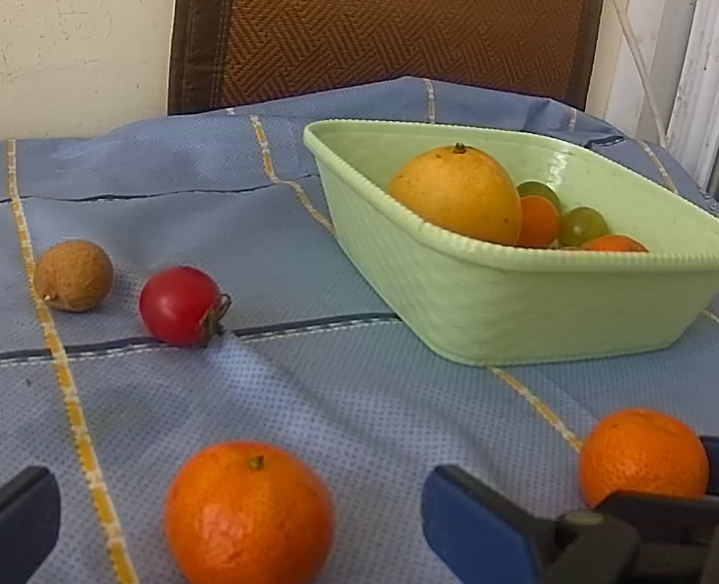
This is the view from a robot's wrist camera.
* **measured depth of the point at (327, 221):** 37.9 cm
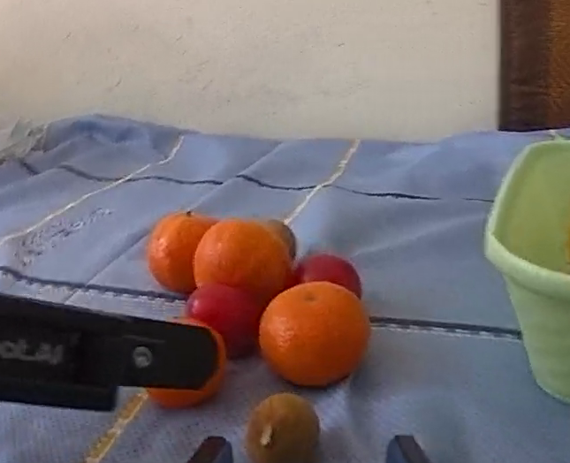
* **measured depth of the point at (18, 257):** 34.5 cm
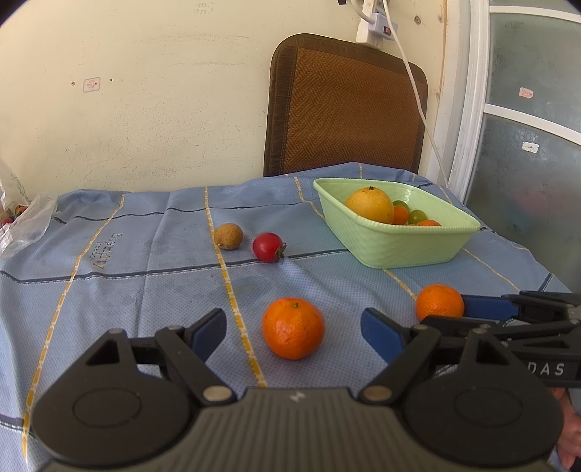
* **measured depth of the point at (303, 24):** 36.5 cm
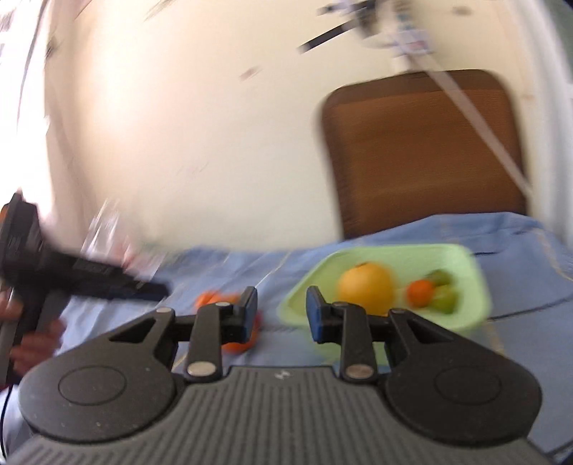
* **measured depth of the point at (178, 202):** 64.7 cm
